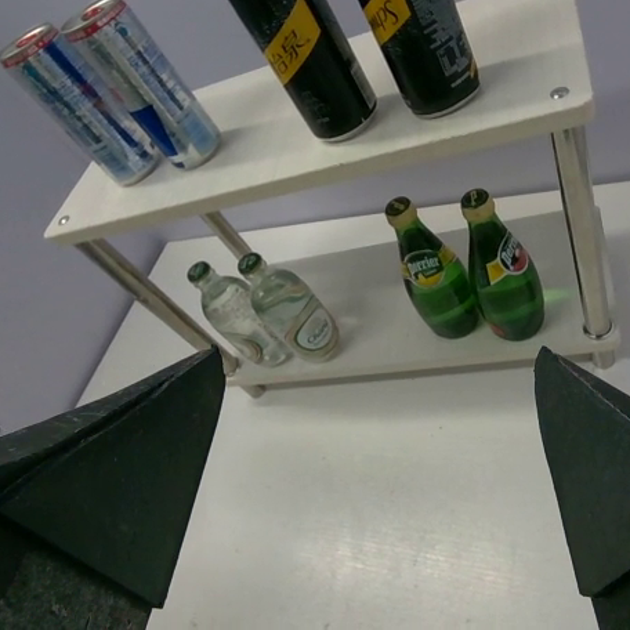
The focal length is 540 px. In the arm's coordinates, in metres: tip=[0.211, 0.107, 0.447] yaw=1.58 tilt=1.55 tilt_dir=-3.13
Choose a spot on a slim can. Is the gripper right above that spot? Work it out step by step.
Slim can: at (105, 32)
Spot straight below the gripper: (579, 612)
Error right in the image ~ -0.213 m
Error up in the image ~ 0.312 m
Image right, in the arm's axes = (cos(yaw), sin(yaw)) = (cos(1.58), sin(1.58)) = (-0.009, 1.000)
Image up, in the arm's axes = (-sin(yaw), cos(yaw)) = (-1.000, -0.009)
Move = error right * image right + error up * image up = -0.213 * (-0.009, 1.000) + 0.312 * (-1.000, -0.009) = (-0.310, -0.216) m
Goal = tip + move = (0.211, 0.107) + (-0.310, -0.216) = (-0.099, -0.109) m
Length of the move = sqrt((-0.310)**2 + (-0.216)**2) = 0.378 m
Lined up (within 0.02 m)? 0.378 >= 0.02, so no
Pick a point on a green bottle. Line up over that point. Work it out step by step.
Green bottle: at (434, 277)
Spot straight below the gripper: (579, 612)
Error right in the image ~ -0.065 m
Error up in the image ~ 0.272 m
Image right, in the arm's axes = (cos(yaw), sin(yaw)) = (cos(1.58), sin(1.58)) = (-0.009, 1.000)
Image up, in the arm's axes = (-sin(yaw), cos(yaw)) = (-1.000, -0.009)
Move = error right * image right + error up * image up = -0.065 * (-0.009, 1.000) + 0.272 * (-1.000, -0.009) = (-0.271, -0.067) m
Goal = tip + move = (0.211, 0.107) + (-0.271, -0.067) = (-0.060, 0.040) m
Length of the move = sqrt((-0.271)**2 + (-0.067)**2) = 0.279 m
Lined up to begin with (within 0.02 m)? 0.279 >= 0.02, so no
